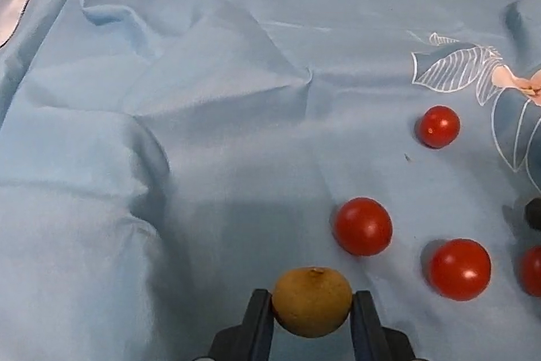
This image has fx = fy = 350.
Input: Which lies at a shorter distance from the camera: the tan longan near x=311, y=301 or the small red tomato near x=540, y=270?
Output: tan longan
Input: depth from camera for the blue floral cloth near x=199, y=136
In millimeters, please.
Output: 192
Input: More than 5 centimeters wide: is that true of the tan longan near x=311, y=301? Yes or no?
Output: No.
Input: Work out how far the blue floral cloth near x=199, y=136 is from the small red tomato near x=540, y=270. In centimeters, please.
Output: 21
